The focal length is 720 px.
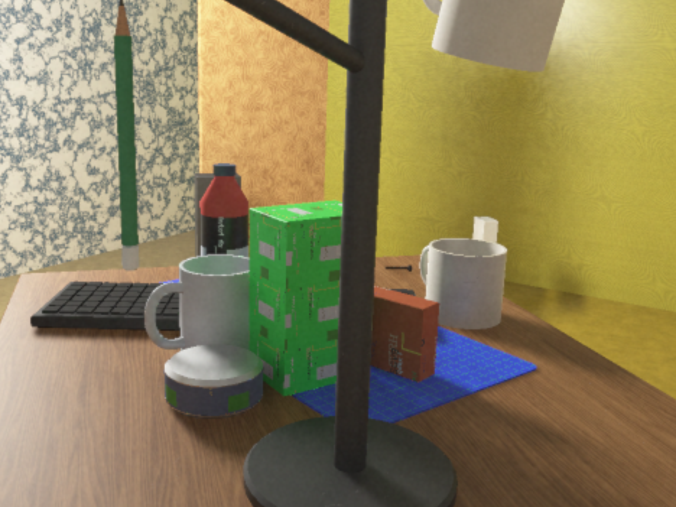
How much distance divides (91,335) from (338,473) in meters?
0.38

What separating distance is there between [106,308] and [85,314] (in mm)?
23

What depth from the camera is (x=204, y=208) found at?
91.4 centimetres

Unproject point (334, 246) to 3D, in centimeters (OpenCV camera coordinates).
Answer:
(-0.4, -0.6, 62.5)

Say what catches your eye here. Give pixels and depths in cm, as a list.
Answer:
- box (405, 334): 67.1 cm
- mug (207, 302): 65.5 cm

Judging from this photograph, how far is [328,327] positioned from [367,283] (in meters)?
0.19

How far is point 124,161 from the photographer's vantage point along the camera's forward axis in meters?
0.31

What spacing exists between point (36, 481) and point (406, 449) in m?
0.26

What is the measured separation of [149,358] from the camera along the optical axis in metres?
0.70

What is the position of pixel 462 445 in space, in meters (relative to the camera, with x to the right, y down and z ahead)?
(0.097, 0.150, 0.568)

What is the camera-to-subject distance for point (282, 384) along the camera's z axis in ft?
2.07

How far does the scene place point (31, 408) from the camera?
59.5cm

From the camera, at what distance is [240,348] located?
648 millimetres

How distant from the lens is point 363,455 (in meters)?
0.49

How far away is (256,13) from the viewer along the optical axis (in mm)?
356
